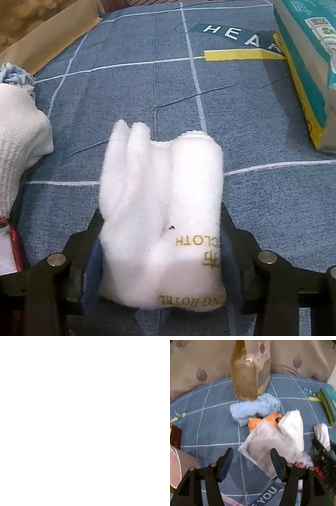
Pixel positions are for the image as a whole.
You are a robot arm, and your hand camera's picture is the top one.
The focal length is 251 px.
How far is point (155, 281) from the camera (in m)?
0.09
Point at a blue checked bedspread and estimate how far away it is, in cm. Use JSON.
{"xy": [302, 216], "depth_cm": 11.0}
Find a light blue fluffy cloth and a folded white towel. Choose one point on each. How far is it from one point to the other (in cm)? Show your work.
Light blue fluffy cloth: pixel (13, 75), depth ≈ 17.6 cm
Folded white towel: pixel (160, 195), depth ≈ 10.1 cm
Difference across the image ≈ 14.3 cm
Depth difference = 17.6 - 10.1 = 7.5 cm
Straight-line distance = sqrt(difference across the image^2 + depth difference^2) = sqrt(14.3^2 + 7.5^2) = 16.1 cm
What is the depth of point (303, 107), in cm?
14.7
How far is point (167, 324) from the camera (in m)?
0.09
